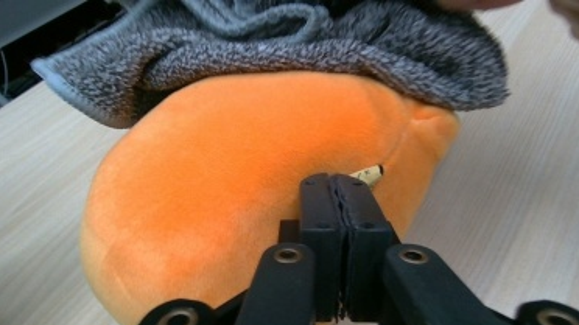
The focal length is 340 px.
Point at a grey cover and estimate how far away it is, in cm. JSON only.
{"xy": [410, 44], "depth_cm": 12.6}
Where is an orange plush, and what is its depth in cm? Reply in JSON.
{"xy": [193, 196], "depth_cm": 9.8}
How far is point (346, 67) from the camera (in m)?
0.128
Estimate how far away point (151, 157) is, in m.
0.106
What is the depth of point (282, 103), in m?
0.122
